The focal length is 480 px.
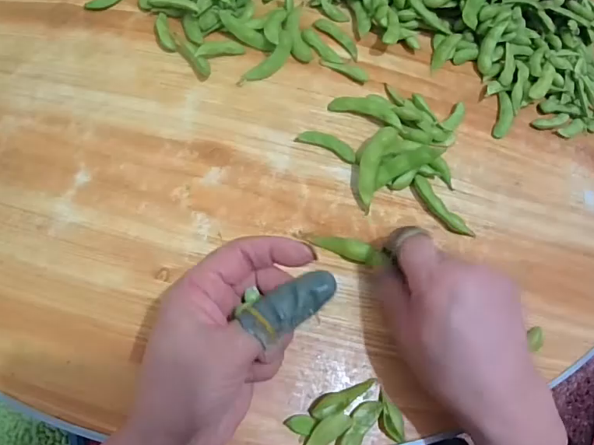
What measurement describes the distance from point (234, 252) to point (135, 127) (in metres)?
0.145

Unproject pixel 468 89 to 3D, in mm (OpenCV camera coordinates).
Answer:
(155, -122, 405)

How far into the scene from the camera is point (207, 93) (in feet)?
1.165

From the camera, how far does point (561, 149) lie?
407 mm

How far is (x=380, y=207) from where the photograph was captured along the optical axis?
1.139ft

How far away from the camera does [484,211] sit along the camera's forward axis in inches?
14.36

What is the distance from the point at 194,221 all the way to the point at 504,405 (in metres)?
0.228

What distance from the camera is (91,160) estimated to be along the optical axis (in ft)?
1.057

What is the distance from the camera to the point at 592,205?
39.2cm

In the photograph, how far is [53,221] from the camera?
0.300 m

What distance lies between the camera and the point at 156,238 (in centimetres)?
30.9

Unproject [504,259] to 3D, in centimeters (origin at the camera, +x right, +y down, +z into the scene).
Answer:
(16.4, 2.8, 35.2)

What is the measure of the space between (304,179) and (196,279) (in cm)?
13.0

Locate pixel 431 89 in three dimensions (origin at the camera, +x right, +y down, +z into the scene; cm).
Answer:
(11.7, -11.7, 39.7)

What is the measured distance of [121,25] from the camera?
14.49 inches

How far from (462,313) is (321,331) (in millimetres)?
97
